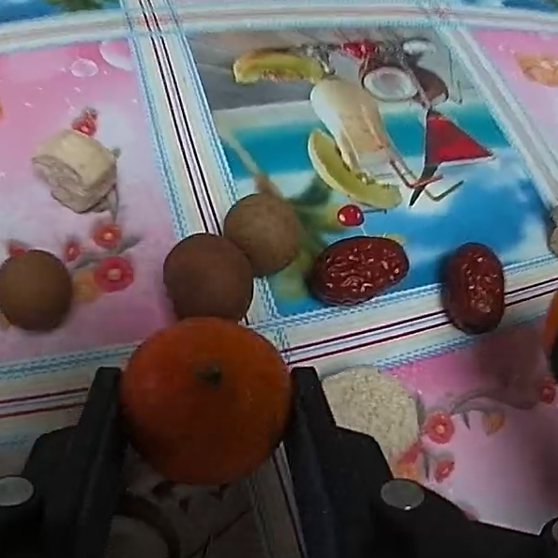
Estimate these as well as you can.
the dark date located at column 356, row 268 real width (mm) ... 19
